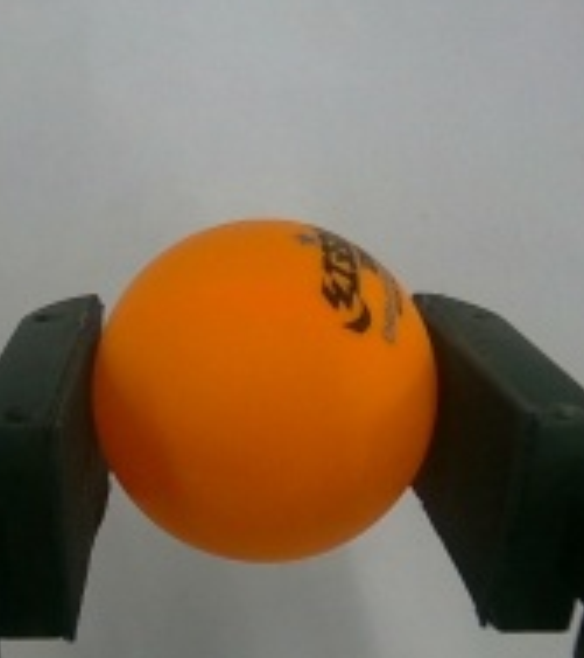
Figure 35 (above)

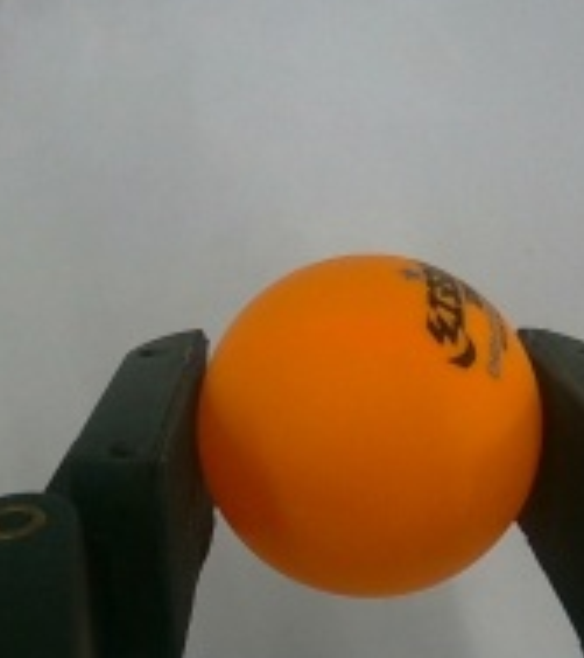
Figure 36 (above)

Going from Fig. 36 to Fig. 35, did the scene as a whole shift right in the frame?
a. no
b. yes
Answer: a.
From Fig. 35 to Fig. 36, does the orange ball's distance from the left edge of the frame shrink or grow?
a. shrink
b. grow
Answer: b.
